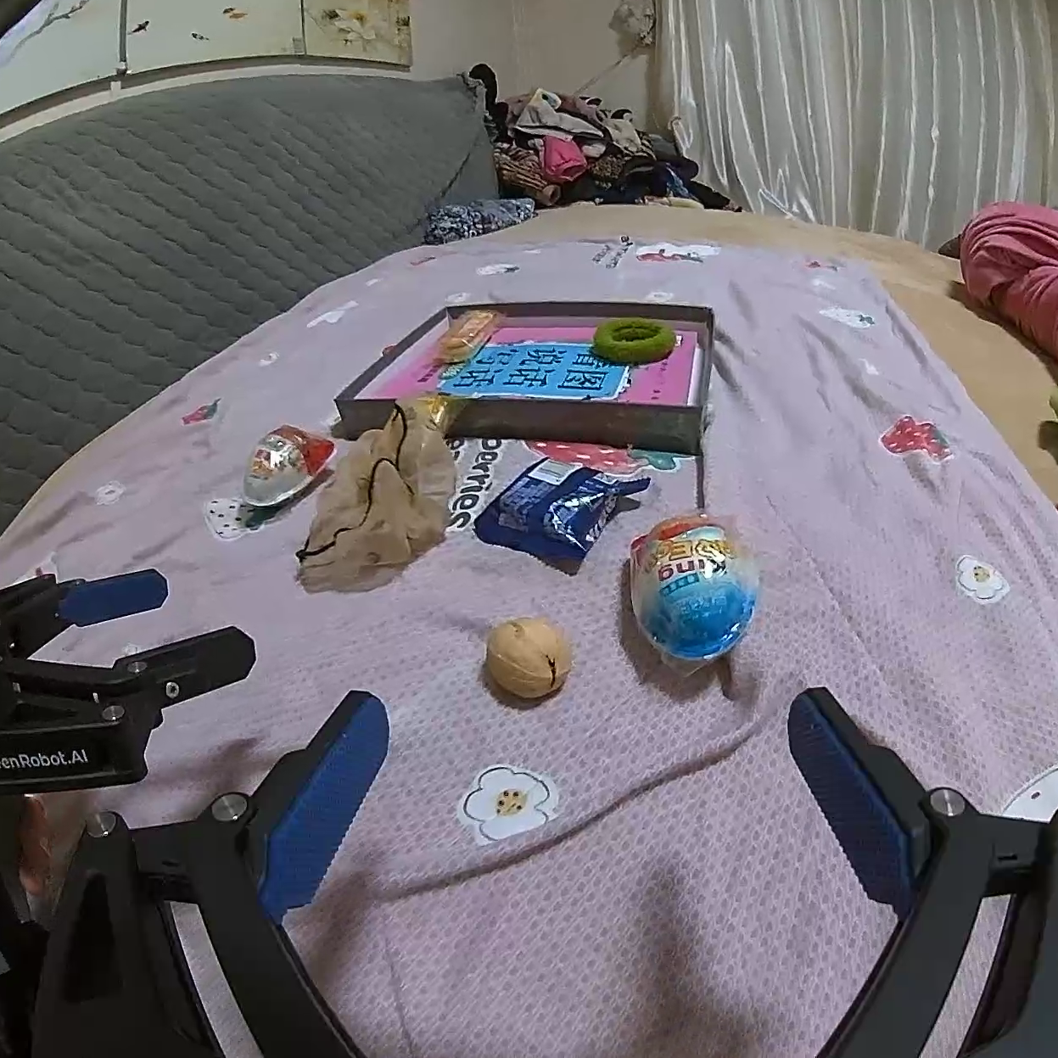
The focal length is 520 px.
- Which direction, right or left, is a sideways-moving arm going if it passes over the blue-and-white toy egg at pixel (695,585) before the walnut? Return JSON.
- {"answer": "left"}
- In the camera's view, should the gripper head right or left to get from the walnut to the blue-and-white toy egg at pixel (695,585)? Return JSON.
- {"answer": "right"}
